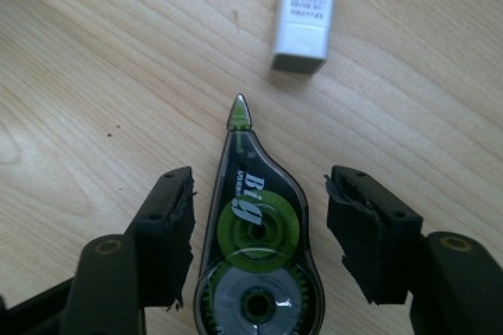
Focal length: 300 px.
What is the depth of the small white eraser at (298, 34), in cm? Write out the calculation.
Actual span ≈ 1.9 cm
Endpoints: (276, 32), (329, 38)
Span in the image = sqrt((329 - 276)^2 + (38 - 32)^2) = 53 px
Distance = focal length * actual span / span in the image = 300 * 1.9 / 53 = 10.8 cm
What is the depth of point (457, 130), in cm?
13.1
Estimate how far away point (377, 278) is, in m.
0.072
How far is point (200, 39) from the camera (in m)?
0.129
